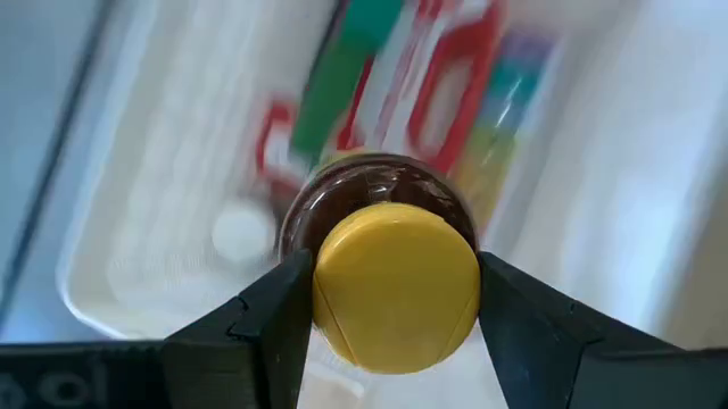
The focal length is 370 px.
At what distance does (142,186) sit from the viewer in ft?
0.815

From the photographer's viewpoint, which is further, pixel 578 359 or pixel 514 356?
pixel 514 356

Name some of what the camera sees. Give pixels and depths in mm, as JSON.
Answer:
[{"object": "brown bottle", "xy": [391, 283], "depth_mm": 95}]

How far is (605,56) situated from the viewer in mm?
368

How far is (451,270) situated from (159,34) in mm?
233

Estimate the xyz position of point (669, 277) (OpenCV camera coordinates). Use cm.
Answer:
(29.2, 6.8, 35.2)

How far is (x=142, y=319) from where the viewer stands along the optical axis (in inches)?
9.17

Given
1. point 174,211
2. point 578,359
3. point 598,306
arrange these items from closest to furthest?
point 578,359
point 174,211
point 598,306

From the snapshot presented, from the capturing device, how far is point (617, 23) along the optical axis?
36.7 centimetres

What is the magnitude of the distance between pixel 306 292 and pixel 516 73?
1.166 feet

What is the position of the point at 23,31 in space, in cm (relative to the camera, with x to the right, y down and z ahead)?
(-28.7, -14.8, 30.6)

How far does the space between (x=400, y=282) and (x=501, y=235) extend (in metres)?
0.298

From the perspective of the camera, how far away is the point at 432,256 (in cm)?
9.4

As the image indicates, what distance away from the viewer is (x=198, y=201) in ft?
0.992

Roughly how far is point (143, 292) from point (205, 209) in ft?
0.270

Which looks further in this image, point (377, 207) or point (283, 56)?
point (283, 56)

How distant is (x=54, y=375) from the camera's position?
3.5 centimetres

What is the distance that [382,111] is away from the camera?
0.322m
